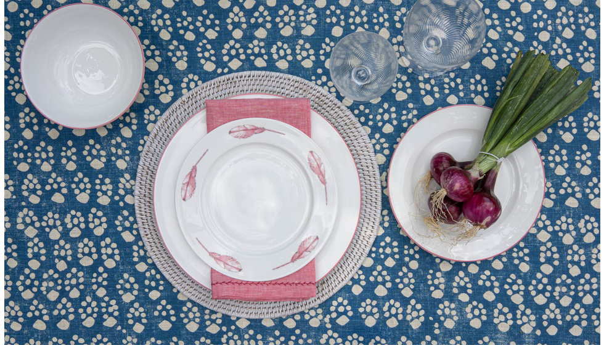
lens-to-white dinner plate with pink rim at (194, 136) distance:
626 millimeters
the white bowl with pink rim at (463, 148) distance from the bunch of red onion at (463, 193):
81 millimeters
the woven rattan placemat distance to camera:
648 millimeters
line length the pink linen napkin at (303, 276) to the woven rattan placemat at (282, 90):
248 millimeters
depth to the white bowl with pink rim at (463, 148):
643 millimeters
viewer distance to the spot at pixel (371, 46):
649 millimeters
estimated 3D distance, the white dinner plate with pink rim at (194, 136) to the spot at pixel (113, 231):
181 millimeters
